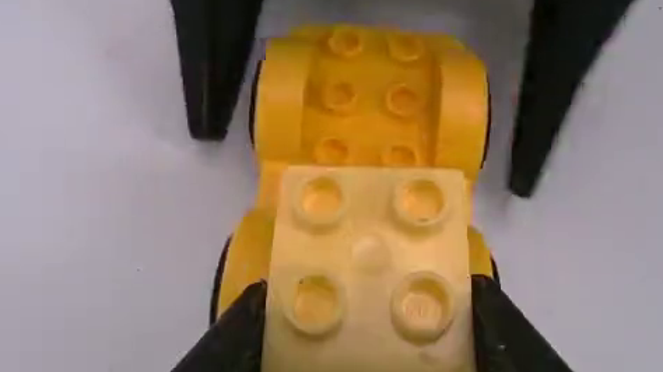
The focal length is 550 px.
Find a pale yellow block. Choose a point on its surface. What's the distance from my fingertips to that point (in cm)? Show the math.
Where the fingertips would meet: at (370, 308), depth ≈ 9.5 cm
Pale yellow block: at (369, 336), depth ≈ 8.1 cm
Ahead = object depth − fingertip depth = 8.1 − 9.5 = -1.4 cm
Right of the fingertips ≈ 0.0 cm
Down from the fingertips ≈ -0.1 cm
Straight-line distance = √(ahead² + right² + down²) = √((-1.4)² + 0.0² + (-0.1)²) = 1.4 cm
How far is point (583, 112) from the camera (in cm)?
16.7
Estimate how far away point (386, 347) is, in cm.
8.1
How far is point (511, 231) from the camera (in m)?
0.149
